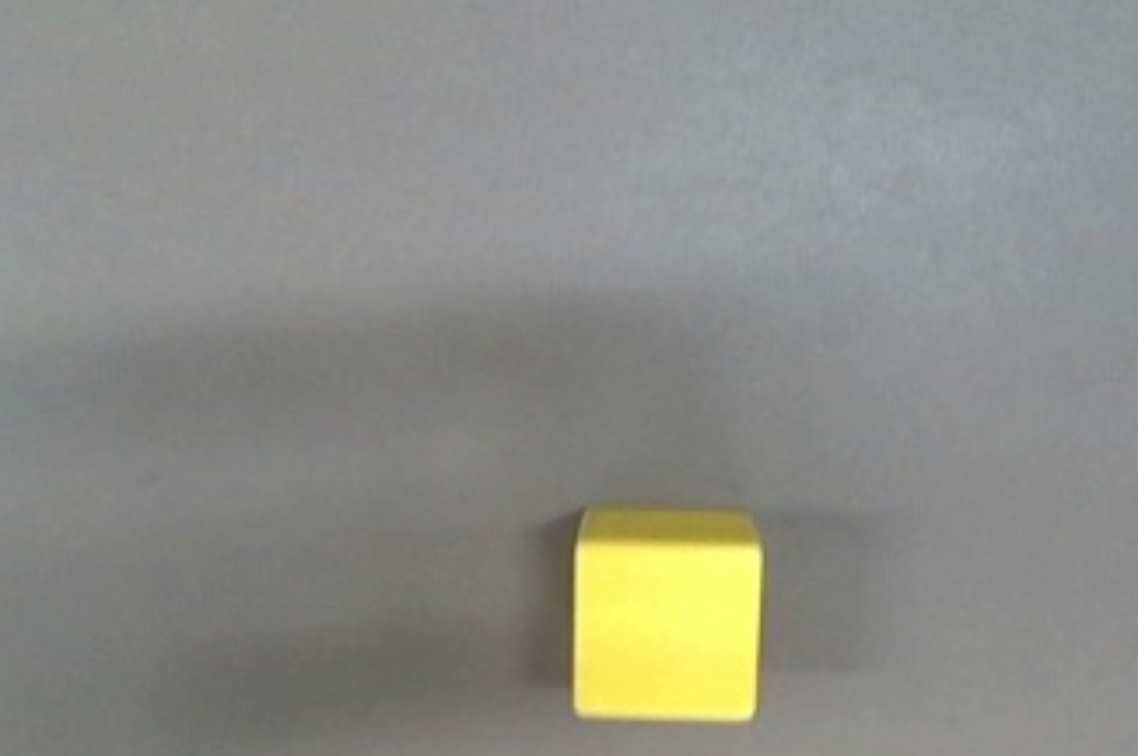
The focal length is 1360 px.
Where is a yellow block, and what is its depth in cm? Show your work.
Position in the image: (667, 575)
Opposite edges: (668, 512), (668, 719)
Size in the image = 719 − 512 = 207 px
Real size ≈ 5.8 cm
Distance from the camera = focal length × real size / size in the image = 1360 × 5.8 / 207 = 38.1 cm
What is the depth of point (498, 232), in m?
0.391
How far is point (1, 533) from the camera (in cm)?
41.1
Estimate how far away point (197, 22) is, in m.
0.380
